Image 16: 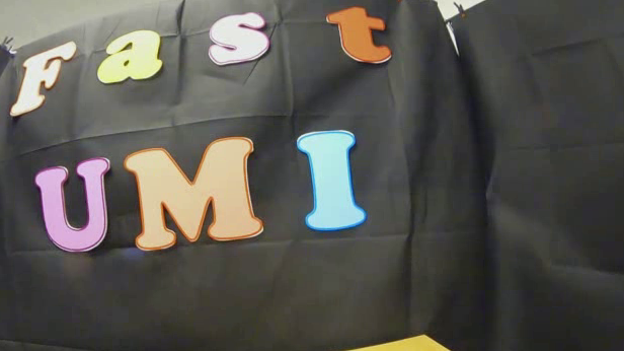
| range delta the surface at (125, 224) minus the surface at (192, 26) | -0.184 m |
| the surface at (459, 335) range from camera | 0.843 m |
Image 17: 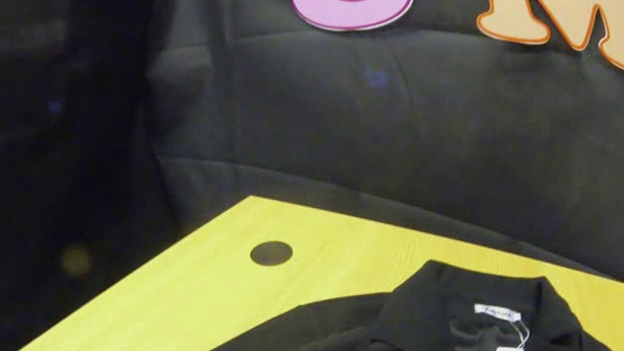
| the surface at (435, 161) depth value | 0.567 m |
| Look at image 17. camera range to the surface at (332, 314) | 0.254 m |
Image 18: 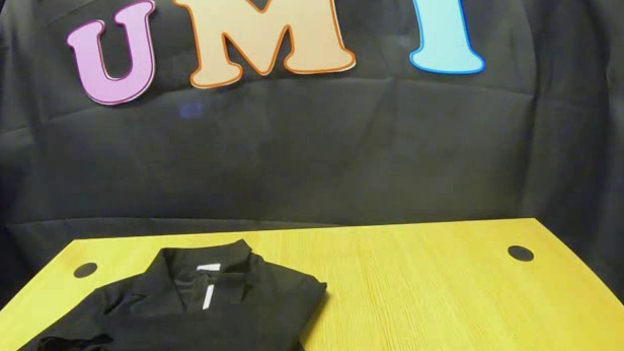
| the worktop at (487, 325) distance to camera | 0.337 m |
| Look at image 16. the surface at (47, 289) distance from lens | 0.719 m |
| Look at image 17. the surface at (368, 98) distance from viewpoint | 0.602 m |
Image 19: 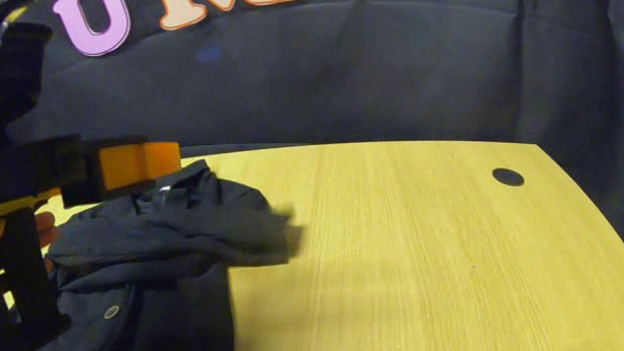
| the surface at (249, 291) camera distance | 0.298 m |
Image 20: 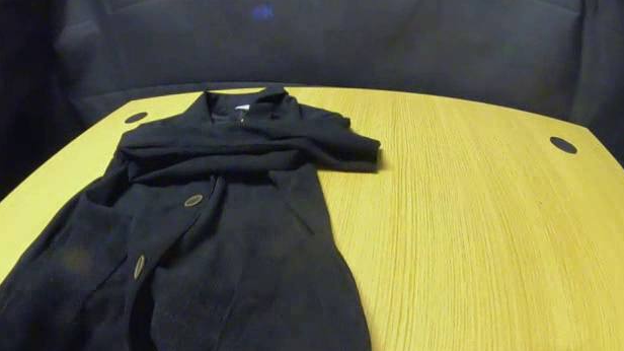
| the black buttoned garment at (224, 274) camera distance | 0.243 m |
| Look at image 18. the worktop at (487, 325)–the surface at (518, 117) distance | 0.539 m |
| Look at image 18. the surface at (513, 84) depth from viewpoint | 0.633 m |
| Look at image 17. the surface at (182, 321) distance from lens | 0.246 m |
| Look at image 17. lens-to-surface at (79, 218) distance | 0.679 m |
